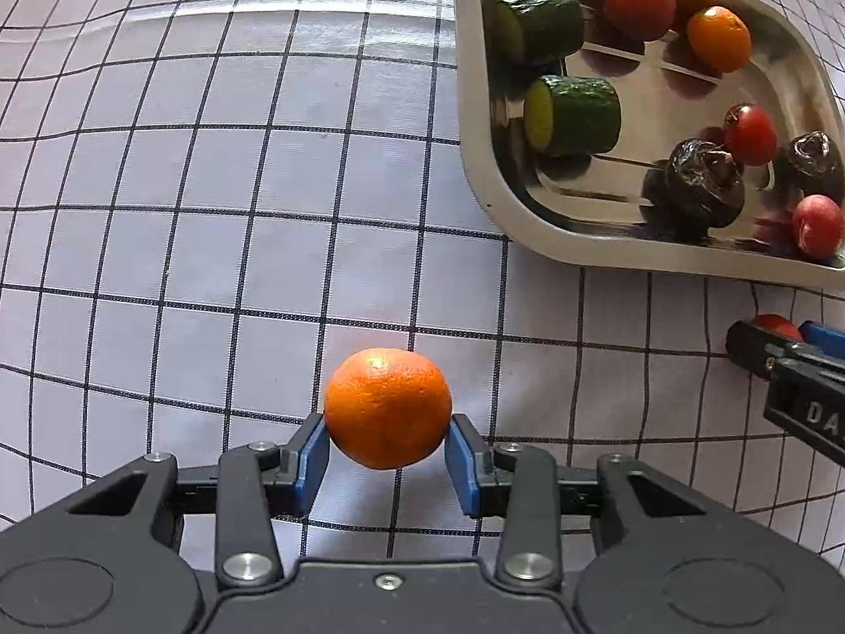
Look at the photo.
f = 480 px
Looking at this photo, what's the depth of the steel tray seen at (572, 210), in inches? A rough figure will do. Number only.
8
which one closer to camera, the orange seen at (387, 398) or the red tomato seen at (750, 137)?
orange
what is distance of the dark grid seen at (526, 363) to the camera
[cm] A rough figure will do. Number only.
19
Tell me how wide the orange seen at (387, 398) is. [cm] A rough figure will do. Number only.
4
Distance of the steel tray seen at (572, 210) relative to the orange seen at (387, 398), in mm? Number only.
124
